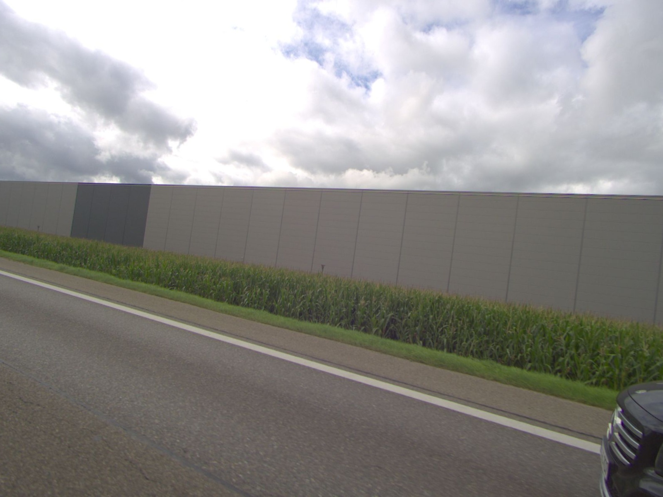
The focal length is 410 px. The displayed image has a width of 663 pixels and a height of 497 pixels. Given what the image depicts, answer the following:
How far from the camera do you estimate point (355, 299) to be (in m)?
16.3

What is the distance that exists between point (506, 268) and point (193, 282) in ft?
143

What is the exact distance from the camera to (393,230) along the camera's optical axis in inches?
2377

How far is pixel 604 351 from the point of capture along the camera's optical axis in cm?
1033

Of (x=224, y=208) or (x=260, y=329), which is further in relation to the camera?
(x=224, y=208)

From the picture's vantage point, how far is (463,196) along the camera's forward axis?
5573 cm

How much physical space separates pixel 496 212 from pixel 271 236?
36.8 meters

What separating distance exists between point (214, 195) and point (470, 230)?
1926 inches

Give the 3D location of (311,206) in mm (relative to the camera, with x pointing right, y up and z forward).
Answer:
(-3360, 6682, 67974)

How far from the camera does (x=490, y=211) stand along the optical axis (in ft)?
176

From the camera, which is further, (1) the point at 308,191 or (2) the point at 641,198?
(1) the point at 308,191

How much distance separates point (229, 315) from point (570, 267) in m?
49.5

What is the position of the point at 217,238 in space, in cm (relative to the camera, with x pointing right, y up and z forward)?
(-2180, 175, 7797)

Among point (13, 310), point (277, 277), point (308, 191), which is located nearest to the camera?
point (13, 310)

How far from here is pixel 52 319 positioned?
21.2 feet

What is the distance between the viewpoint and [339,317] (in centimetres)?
1454

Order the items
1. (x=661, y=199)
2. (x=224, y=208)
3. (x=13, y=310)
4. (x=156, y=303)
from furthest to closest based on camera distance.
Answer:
(x=224, y=208), (x=661, y=199), (x=156, y=303), (x=13, y=310)

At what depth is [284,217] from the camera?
7044 cm

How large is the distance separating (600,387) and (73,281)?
14374mm

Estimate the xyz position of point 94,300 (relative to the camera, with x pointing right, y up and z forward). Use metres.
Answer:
(-5.20, -1.09, 8.89)

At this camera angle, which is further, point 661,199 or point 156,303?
point 661,199

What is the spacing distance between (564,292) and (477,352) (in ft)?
141

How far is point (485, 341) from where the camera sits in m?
12.5
